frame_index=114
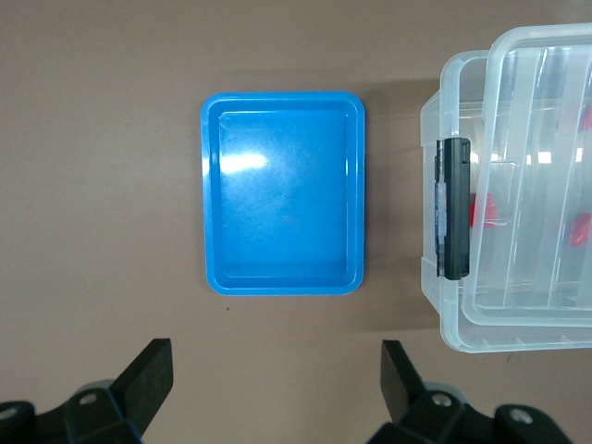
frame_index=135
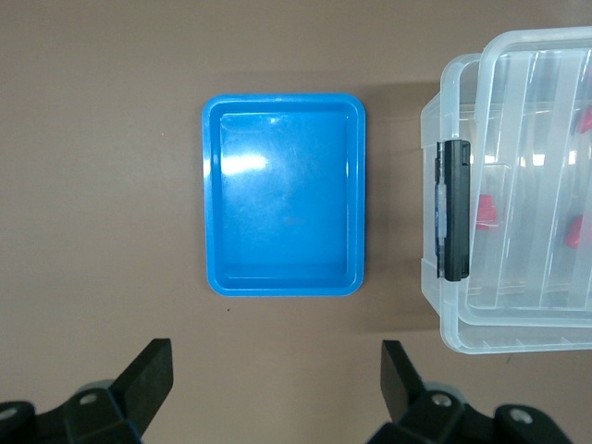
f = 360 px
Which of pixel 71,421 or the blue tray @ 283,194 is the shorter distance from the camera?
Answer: Pixel 71,421 is nearer.
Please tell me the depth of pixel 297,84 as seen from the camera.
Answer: Depth: 59.8 centimeters.
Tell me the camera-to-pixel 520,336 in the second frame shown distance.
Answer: The camera is 49.6 centimeters from pixel 520,336 in the second frame shown.
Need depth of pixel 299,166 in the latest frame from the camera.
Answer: Maybe 61.2 centimeters.
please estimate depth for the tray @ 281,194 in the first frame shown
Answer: I'd estimate 61.4 centimeters.
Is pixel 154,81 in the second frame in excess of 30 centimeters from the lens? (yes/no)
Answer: Yes
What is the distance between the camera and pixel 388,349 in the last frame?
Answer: Depth: 14.2 centimeters.
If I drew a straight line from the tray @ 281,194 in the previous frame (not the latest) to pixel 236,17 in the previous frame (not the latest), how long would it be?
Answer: My estimate is 30.0 centimeters.
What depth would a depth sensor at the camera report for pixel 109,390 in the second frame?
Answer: 11.6 centimeters or so.
